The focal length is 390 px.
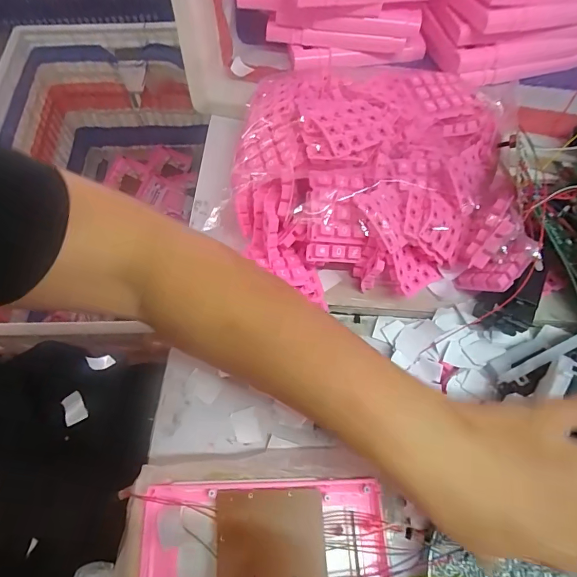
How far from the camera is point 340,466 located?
0.283 meters

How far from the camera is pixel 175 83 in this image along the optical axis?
1076 mm

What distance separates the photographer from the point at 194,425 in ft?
1.050

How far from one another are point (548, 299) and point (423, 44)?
12.97 inches

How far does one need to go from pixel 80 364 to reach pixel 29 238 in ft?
0.769

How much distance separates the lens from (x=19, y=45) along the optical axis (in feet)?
3.152

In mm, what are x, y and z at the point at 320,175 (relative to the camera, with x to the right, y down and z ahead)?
(25, -91, 322)

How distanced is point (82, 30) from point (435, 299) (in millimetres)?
1083

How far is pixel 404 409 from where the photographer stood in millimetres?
210

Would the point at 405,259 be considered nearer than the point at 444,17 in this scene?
Yes

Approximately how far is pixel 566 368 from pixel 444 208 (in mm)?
154

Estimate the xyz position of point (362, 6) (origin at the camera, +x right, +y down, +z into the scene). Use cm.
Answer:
(7.9, -30.5, 44.1)

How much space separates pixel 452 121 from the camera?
14.97 inches

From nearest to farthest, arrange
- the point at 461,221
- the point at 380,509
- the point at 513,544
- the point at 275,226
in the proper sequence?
the point at 513,544
the point at 380,509
the point at 275,226
the point at 461,221

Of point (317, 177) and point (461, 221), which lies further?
point (461, 221)

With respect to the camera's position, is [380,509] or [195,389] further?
[195,389]

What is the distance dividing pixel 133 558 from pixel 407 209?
335mm

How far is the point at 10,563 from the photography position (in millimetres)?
318

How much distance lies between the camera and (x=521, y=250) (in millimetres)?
337

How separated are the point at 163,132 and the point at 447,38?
3.360ft

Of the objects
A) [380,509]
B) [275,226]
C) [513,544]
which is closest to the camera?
[513,544]

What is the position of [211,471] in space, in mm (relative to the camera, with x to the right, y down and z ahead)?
(-56, 133, 271)

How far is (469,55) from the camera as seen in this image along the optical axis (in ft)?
1.509
